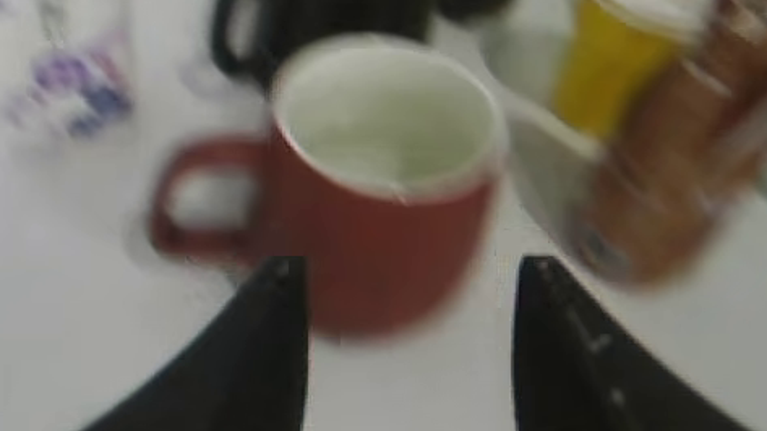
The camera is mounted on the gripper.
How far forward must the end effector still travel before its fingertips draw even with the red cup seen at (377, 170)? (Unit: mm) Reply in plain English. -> Looks like 160 mm.
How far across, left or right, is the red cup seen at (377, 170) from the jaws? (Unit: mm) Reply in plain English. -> 9 mm left to line up with the red cup seen at (377, 170).
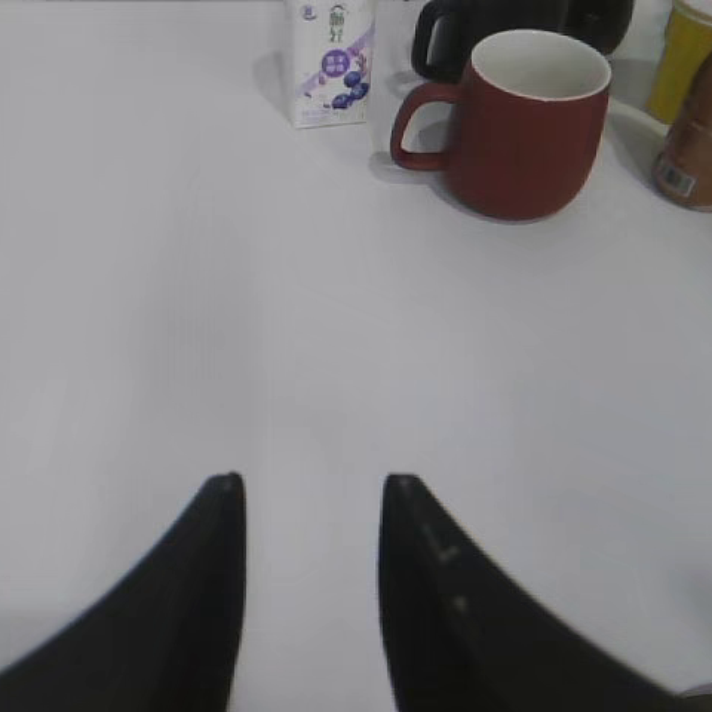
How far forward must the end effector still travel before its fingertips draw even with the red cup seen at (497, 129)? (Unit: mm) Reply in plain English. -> Looks like 309 mm.
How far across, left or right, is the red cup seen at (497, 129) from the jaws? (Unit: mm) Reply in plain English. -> 104 mm right to line up with the red cup seen at (497, 129).
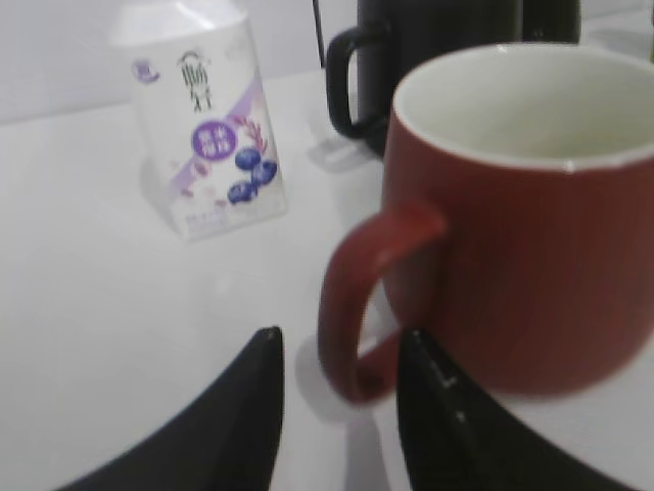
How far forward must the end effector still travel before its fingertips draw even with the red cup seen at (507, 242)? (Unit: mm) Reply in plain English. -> Looks like 13 mm.
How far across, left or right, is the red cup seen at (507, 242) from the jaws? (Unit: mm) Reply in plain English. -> 40 mm right to line up with the red cup seen at (507, 242).
